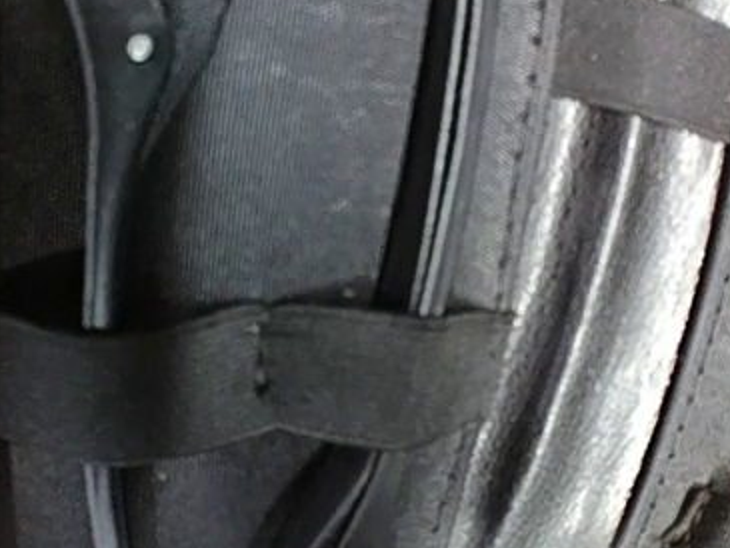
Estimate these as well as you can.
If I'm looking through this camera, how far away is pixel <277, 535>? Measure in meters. 0.097 m
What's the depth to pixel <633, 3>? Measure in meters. 0.085 m
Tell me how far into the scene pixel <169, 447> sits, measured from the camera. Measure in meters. 0.080 m
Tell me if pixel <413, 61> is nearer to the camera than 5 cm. No
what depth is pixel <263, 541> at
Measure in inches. 3.9 in
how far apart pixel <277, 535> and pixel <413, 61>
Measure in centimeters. 7.1 cm
